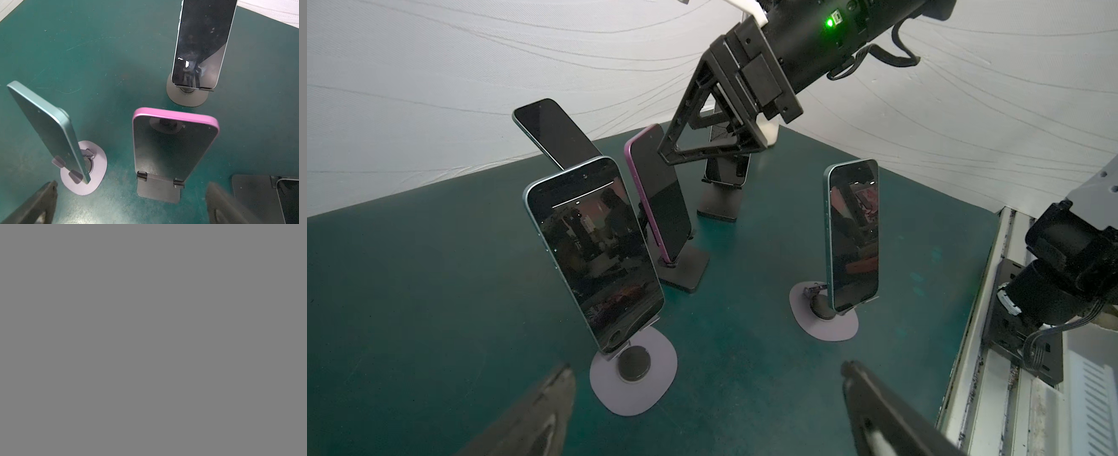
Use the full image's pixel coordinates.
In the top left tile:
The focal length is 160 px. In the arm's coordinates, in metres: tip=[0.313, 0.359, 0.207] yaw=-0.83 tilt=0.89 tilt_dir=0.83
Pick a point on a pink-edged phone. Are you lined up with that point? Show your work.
Pink-edged phone: at (172, 145)
Going straight down, the gripper lands at: (140, 181)
Error right in the image: about 0.037 m
Error up in the image: about 0.033 m
Image right, in the arm's axes = (cos(yaw), sin(yaw)) = (cos(-0.83), sin(-0.83)) = (0.675, -0.738)
Image up, in the arm's axes = (-sin(yaw), cos(yaw)) = (0.738, 0.675)
Move = error right * image right + error up * image up = 0.037 * (0.675, -0.738) + 0.033 * (0.738, 0.675) = (0.049, -0.005) m
Target = tip + move = (0.313, 0.359) + (0.049, -0.005) = (0.362, 0.354) m
Distance to move = sqrt(0.049^2 + (-0.005)^2) = 0.049 m
Lined up (within 0.02 m)? 0.049 >= 0.02, so no
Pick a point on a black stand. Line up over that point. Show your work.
Black stand: at (158, 190)
Going straight down, the gripper lands at: (140, 181)
Error right in the image: about 0.026 m
Error up in the image: about -0.013 m
Image right, in the arm's axes = (cos(yaw), sin(yaw)) = (cos(-0.83), sin(-0.83)) = (0.675, -0.738)
Image up, in the arm's axes = (-sin(yaw), cos(yaw)) = (0.738, 0.675)
Move = error right * image right + error up * image up = 0.026 * (0.675, -0.738) + (-0.013) * (0.738, 0.675) = (0.008, -0.028) m
Target = tip + move = (0.313, 0.359) + (0.008, -0.028) = (0.321, 0.331) m
Distance to move = sqrt(0.008^2 + (-0.028)^2) = 0.029 m
Lined up already (within 0.02 m)? 0.029 >= 0.02, so no
